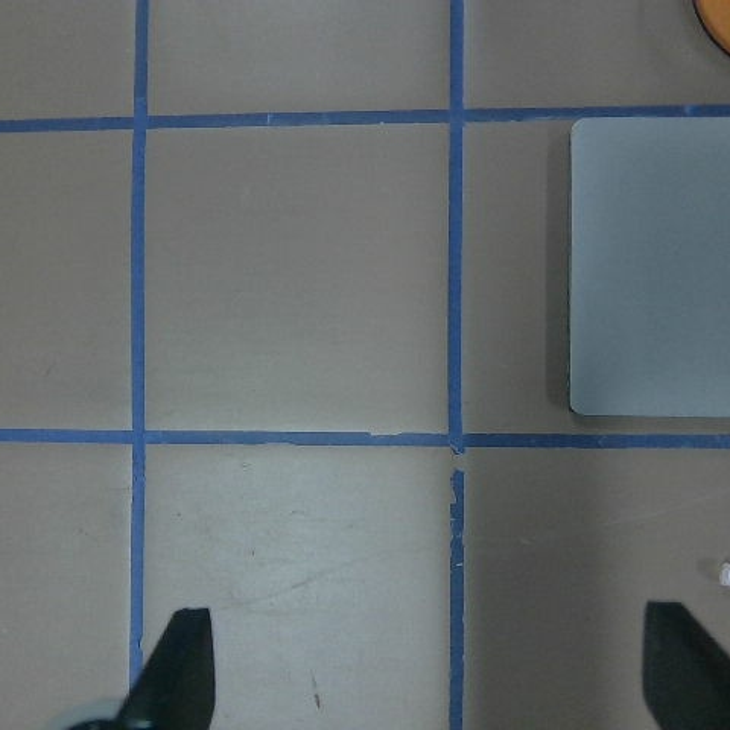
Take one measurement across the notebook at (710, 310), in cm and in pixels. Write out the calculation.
Actual size ≈ 20.2 cm
Endpoints: (710, 119), (710, 415)
Size in the image = 415 - 119 = 296 px
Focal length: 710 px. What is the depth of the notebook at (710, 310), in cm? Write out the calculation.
Distance = focal length · actual size / size in the image = 710 · 20.2 / 296 = 48.5 cm
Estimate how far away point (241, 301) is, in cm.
51.5
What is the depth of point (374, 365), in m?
0.511
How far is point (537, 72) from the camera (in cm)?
48.9
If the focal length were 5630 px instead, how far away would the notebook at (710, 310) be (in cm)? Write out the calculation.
Distance = focal length · actual size / size in the image = 5630 · 20.2 / 296 = 384.2 cm
